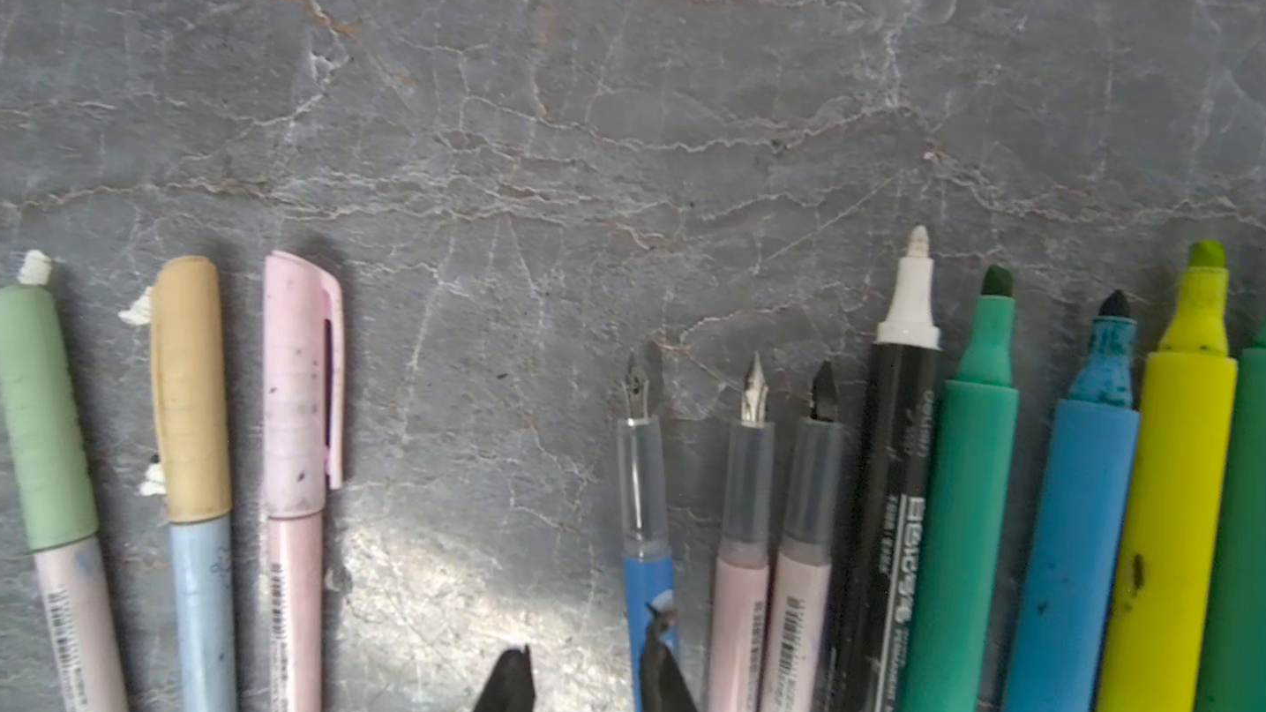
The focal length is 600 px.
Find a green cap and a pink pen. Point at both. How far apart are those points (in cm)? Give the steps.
Green cap: at (50, 465), depth: about 14.1 cm
Pink pen: at (303, 292), depth: about 13.9 cm
Gap across the image: about 7.2 cm
Depth gap = 14.1 - 13.9 = 0.2 cm
Distance = sqrt(gap across the image^2 + depth gap^2) = sqrt(7.2^2 + 0.2^2) = 7.2 cm
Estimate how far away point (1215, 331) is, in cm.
13.5
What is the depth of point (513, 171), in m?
0.150
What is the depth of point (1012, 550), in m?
0.147
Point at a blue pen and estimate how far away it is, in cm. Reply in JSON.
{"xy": [1091, 450], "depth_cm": 13.4}
